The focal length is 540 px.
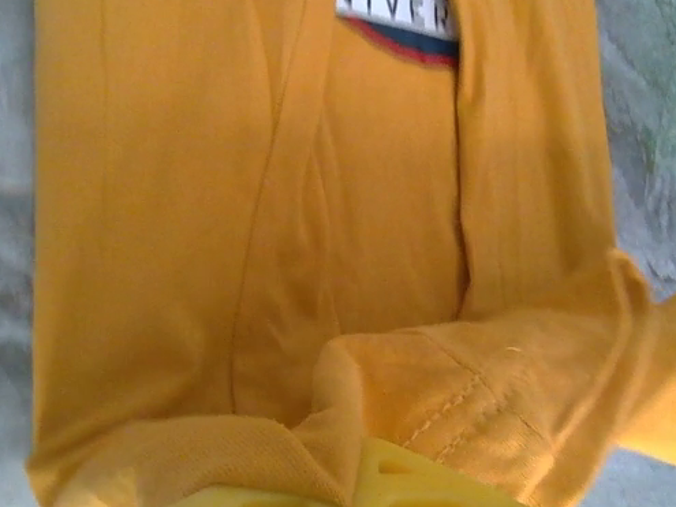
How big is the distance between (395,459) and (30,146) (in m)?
0.141

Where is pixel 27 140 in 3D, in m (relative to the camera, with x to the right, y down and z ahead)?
(-0.091, -0.033, 0.157)

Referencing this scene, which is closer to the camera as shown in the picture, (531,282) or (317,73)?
(317,73)

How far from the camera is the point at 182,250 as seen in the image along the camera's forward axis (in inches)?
6.91

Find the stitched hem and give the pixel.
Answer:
(447, 407)

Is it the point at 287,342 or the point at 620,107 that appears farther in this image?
the point at 620,107

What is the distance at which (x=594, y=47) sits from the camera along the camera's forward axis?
29.5 centimetres

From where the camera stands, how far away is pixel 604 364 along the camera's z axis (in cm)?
16.6

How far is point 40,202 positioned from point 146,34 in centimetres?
6.3

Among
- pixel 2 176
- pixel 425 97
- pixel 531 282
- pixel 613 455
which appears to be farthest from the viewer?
pixel 613 455

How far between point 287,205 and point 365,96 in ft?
0.191

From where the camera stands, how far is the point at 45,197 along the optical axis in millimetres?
157

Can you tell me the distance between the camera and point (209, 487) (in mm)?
70

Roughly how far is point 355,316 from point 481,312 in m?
0.065

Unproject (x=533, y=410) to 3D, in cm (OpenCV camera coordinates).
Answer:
(5.5, 4.4, 14.9)

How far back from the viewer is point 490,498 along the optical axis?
6.9 centimetres

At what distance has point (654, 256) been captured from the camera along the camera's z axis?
343mm

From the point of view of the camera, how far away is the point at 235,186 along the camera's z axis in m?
0.184
